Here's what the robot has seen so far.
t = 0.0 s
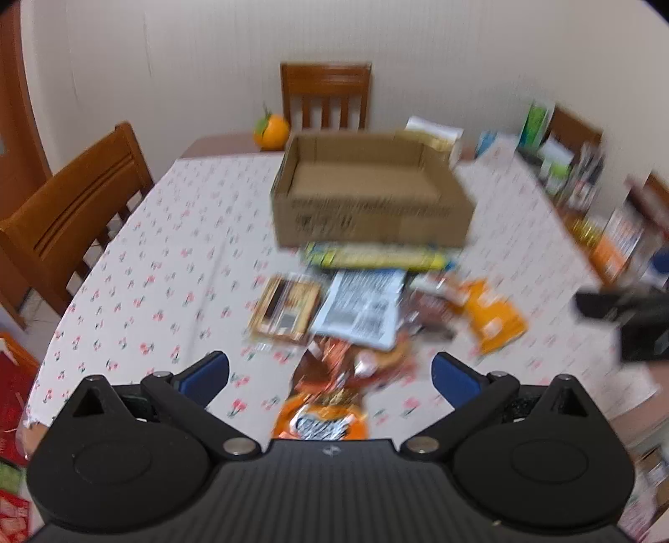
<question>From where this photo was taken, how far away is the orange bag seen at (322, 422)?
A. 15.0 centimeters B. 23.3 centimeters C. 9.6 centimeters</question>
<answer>B. 23.3 centimeters</answer>
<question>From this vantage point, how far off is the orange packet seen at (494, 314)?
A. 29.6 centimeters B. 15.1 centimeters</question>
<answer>A. 29.6 centimeters</answer>
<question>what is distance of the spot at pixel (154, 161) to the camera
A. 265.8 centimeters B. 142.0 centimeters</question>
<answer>B. 142.0 centimeters</answer>
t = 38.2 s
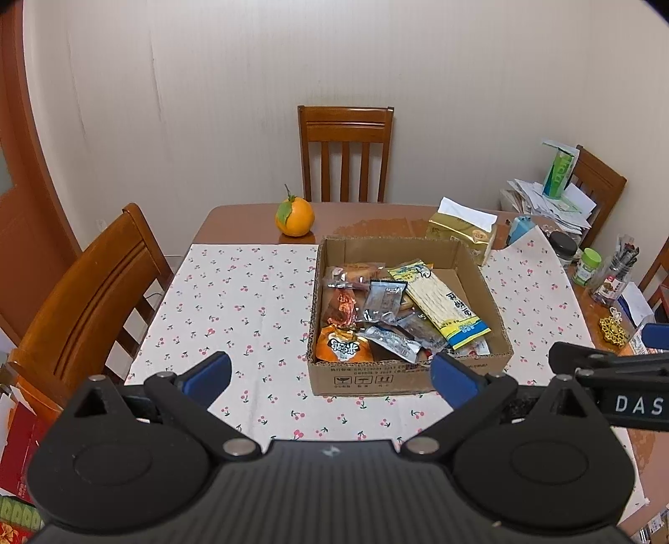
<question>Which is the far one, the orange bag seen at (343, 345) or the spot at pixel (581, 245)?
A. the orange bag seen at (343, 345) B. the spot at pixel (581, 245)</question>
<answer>B. the spot at pixel (581, 245)</answer>
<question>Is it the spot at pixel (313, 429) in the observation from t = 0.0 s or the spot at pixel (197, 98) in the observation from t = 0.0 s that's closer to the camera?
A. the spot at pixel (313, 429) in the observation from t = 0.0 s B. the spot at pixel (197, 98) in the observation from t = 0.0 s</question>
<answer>A. the spot at pixel (313, 429) in the observation from t = 0.0 s</answer>
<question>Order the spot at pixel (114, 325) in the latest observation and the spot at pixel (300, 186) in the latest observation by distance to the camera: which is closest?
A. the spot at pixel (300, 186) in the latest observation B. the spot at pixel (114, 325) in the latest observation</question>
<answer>B. the spot at pixel (114, 325) in the latest observation</answer>
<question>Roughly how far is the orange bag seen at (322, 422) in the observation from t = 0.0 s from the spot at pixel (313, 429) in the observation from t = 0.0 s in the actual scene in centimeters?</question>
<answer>1.0 centimeters</answer>
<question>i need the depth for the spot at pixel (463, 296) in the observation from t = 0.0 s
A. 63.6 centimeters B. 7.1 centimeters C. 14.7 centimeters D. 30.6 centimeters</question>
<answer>D. 30.6 centimeters</answer>
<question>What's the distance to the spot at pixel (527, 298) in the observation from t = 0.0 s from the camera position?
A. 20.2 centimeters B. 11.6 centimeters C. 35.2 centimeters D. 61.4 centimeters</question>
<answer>C. 35.2 centimeters</answer>
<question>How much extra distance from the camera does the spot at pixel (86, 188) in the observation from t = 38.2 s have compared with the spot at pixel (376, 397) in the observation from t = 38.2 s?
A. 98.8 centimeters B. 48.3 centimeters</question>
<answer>A. 98.8 centimeters</answer>
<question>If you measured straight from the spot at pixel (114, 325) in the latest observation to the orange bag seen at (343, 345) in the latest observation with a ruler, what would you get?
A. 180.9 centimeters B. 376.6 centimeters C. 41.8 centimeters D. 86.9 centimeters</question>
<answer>C. 41.8 centimeters</answer>
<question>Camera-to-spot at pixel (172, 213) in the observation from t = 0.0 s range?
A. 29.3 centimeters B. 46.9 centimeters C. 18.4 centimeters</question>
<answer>B. 46.9 centimeters</answer>
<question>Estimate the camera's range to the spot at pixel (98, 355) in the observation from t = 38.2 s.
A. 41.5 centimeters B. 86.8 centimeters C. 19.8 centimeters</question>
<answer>A. 41.5 centimeters</answer>
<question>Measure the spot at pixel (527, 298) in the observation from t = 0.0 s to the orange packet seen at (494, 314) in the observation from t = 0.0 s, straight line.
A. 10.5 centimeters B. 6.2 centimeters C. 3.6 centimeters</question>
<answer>A. 10.5 centimeters</answer>
